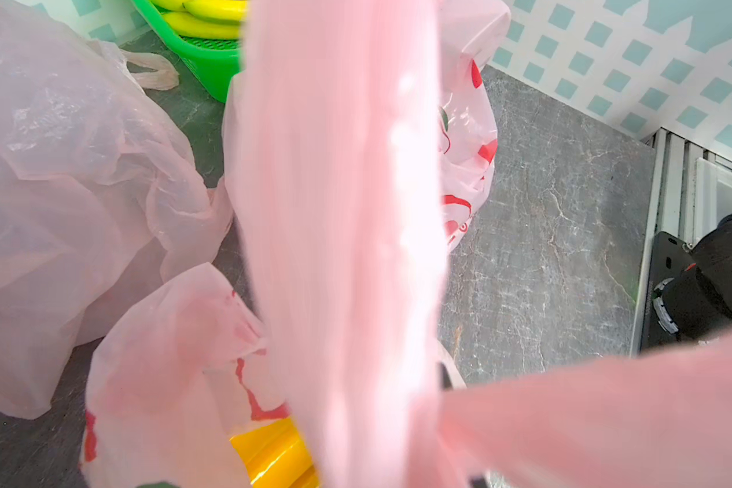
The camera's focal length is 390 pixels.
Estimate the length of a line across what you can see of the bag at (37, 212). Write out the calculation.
Actual size ≈ 24.2 cm
Endpoints: (37, 11), (37, 415)
Apparent size = 415 − 11 = 404 px
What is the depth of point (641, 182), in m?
0.555
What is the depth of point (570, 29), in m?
0.603
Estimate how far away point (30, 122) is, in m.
0.219
